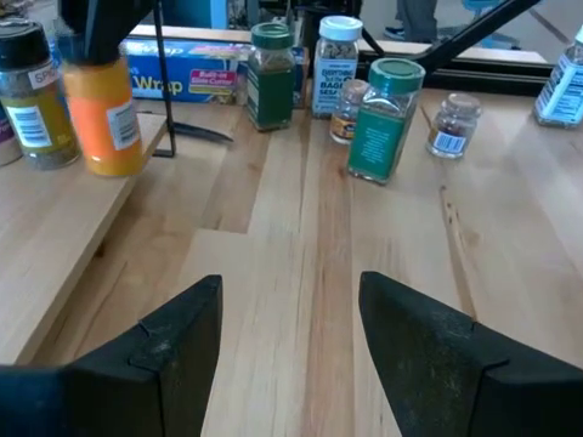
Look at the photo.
The approach-axis offset between the TCP and the yellow jar near (x=30, y=91) is 197mm.
With the gripper as reference, the yellow jar near (x=30, y=91) sits to the left.
Getting the TCP in line with the orange jar near (x=102, y=111) takes 118mm to the left and 34mm up.
